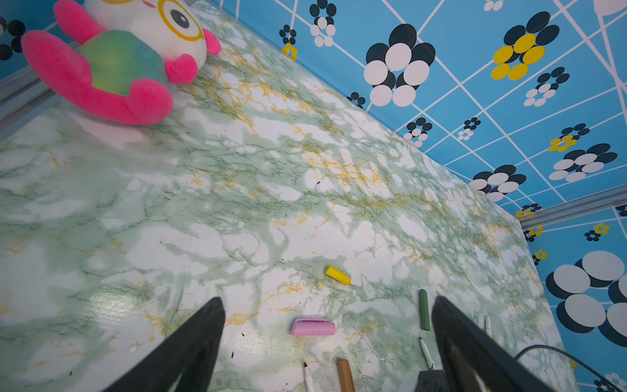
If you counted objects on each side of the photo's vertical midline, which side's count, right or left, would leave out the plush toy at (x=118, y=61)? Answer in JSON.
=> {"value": "right"}
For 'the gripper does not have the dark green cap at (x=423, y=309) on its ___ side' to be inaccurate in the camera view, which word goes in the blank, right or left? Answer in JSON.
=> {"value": "right"}
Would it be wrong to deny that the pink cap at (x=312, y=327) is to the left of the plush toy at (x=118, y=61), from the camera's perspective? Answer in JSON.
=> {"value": "no"}
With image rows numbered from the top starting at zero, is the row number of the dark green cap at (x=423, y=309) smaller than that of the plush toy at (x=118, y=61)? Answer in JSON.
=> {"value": "no"}
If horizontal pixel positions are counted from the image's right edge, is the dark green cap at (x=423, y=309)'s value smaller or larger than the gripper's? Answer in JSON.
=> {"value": "smaller"}
